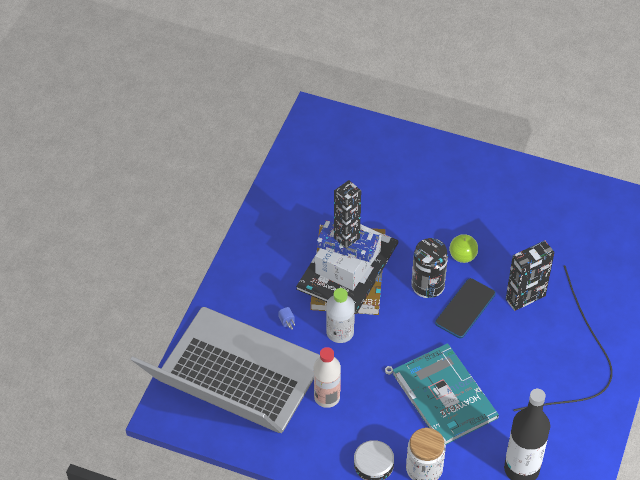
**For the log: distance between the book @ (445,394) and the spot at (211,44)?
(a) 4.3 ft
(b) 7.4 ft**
(b) 7.4 ft

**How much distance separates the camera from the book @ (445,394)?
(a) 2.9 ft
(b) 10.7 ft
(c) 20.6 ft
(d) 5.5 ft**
(b) 10.7 ft

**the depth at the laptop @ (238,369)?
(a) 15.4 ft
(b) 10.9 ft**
(b) 10.9 ft

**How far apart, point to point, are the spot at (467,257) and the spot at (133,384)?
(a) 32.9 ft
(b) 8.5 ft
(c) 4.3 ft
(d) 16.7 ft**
(c) 4.3 ft

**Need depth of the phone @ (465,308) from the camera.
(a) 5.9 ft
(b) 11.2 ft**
(b) 11.2 ft

